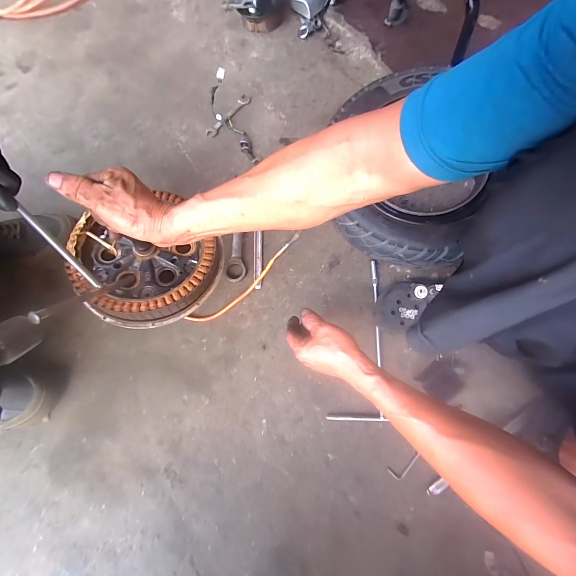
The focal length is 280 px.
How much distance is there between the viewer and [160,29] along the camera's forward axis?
2.493 feet

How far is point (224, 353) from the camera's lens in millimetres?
519

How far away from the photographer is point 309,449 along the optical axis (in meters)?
0.48

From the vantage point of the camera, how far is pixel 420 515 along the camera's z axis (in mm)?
457

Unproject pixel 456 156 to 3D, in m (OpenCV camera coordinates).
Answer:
(0.116, -0.090, 0.190)

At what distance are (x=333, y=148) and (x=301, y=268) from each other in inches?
13.47

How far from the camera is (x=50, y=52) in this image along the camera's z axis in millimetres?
739

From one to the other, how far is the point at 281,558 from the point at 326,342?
380 millimetres

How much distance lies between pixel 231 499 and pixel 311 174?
1.677ft

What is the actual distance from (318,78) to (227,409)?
751 millimetres

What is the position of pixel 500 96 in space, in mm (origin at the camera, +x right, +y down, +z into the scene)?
(122, -110, 158)

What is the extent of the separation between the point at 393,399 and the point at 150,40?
102.7cm

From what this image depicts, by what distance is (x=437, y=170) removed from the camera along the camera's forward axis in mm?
204

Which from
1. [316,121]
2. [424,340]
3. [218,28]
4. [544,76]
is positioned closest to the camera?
[544,76]

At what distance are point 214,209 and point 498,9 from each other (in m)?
0.92

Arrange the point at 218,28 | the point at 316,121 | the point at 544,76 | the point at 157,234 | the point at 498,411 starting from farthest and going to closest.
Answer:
the point at 218,28
the point at 316,121
the point at 498,411
the point at 157,234
the point at 544,76

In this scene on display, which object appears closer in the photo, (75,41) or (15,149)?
(15,149)

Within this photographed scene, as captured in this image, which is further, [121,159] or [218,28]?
[218,28]

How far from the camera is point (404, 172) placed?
21.8 centimetres

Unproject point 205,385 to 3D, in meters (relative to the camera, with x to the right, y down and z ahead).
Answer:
(-0.151, 0.178, 0.503)

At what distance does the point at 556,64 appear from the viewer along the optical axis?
0.14 meters

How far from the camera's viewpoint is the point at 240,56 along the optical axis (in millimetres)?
693

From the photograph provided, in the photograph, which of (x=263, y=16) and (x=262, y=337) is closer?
(x=262, y=337)
